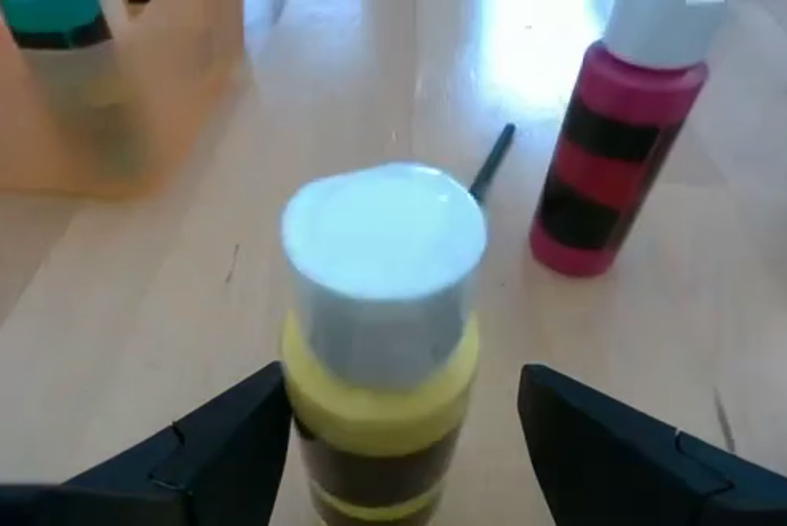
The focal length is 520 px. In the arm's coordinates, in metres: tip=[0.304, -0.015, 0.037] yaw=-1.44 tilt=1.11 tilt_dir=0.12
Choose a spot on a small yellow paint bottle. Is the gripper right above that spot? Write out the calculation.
Small yellow paint bottle: at (381, 401)
Going straight down, the gripper lands at: (404, 385)
Gap right in the image ≈ -0.008 m
Gap up in the image ≈ -0.020 m
Image right, in the arm's axes = (cos(yaw), sin(yaw)) = (cos(-1.44), sin(-1.44)) = (0.130, -0.991)
Image up, in the arm's axes = (-sin(yaw), cos(yaw)) = (0.991, 0.130)
Move = gap right * image right + gap up * image up = -0.008 * (0.130, -0.991) + (-0.020) * (0.991, 0.130) = (-0.021, 0.005) m
New position = tip + move = (0.304, -0.015) + (-0.021, 0.005) = (0.283, -0.010) m
Distance to move = sqrt((-0.021)^2 + 0.005^2) = 0.022 m
Lined up (within 0.02 m)? 0.022 >= 0.02, so no
